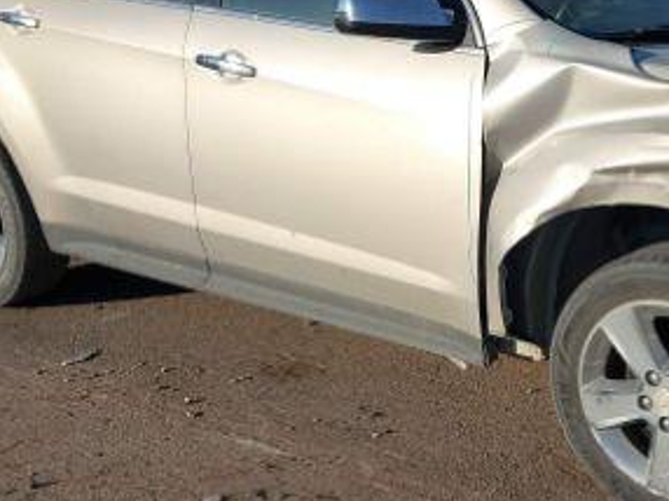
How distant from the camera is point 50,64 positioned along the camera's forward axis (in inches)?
178

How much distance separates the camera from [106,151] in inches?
174

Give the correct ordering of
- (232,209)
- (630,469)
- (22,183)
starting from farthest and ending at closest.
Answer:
(22,183), (232,209), (630,469)

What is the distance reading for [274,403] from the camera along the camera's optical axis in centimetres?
419

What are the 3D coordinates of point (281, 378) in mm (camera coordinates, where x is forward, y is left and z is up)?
(4392, 179, -443)

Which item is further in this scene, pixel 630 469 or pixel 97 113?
pixel 97 113

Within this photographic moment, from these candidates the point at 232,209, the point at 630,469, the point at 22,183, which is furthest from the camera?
the point at 22,183

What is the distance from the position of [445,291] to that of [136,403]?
1.24 m

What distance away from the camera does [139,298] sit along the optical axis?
5.25m

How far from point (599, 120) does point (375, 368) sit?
155cm

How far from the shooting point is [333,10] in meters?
3.81

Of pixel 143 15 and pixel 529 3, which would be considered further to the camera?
pixel 143 15

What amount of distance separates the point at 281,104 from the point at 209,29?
42cm

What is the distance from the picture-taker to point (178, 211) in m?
4.28

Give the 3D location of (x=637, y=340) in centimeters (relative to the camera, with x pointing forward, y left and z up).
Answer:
(319, -79, -24)

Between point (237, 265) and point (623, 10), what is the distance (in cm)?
152

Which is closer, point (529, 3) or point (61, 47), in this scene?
point (529, 3)

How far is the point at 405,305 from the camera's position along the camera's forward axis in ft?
12.3

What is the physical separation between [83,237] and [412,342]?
1503 mm

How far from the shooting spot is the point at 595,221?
11.2 feet

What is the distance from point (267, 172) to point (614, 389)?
1303mm

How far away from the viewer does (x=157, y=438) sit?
3985 millimetres

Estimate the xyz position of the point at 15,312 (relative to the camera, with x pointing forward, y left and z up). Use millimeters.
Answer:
(5173, 1268, -246)
